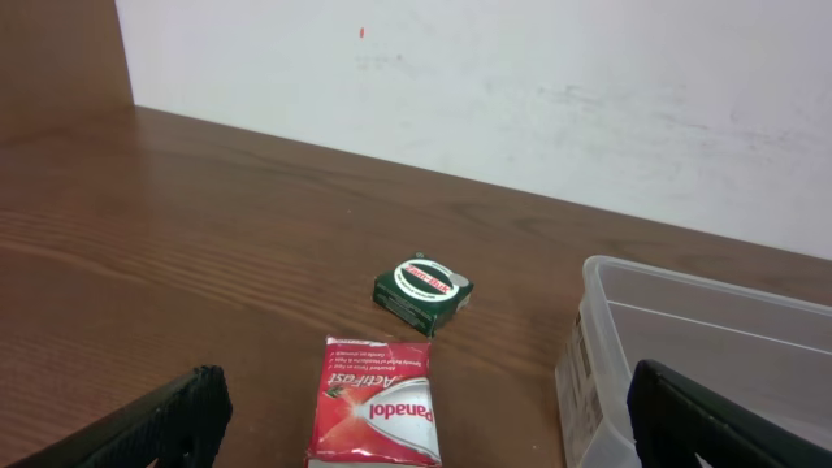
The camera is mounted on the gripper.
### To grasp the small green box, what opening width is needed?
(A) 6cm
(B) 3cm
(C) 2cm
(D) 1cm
A

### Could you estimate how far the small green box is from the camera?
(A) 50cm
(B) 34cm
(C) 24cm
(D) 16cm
B

